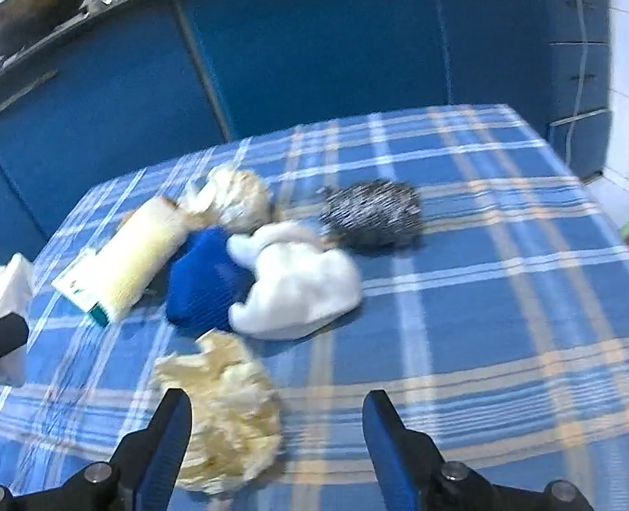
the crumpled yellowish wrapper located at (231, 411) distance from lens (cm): 13.5
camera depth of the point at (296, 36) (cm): 57.7
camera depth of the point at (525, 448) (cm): 12.8
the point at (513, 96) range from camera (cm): 80.9
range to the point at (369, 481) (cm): 13.6
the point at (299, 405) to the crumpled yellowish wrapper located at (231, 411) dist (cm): 4.5
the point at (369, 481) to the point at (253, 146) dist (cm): 37.6
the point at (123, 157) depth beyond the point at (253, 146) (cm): 14.9
